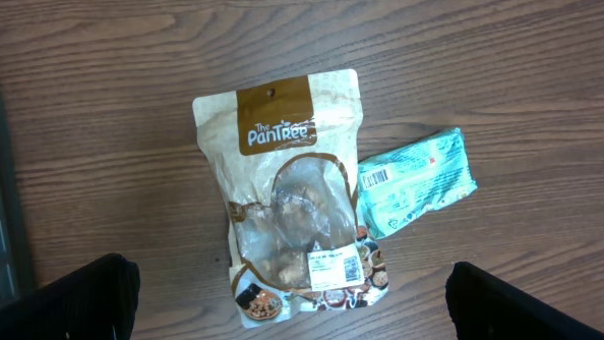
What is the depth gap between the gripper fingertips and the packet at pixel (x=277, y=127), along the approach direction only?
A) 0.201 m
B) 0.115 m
A
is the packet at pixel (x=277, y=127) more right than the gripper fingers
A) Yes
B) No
B
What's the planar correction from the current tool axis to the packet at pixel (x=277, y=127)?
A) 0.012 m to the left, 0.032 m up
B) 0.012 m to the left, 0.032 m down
B
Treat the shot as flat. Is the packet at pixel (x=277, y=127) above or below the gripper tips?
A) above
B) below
A
